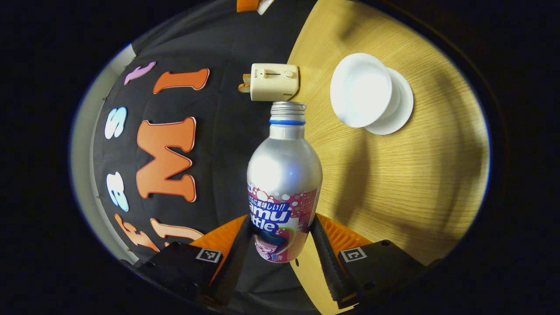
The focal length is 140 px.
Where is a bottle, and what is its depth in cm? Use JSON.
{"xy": [285, 169], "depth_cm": 8.8}
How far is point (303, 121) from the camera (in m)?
0.095
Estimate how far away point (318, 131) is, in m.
0.299
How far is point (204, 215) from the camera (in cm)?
45.6
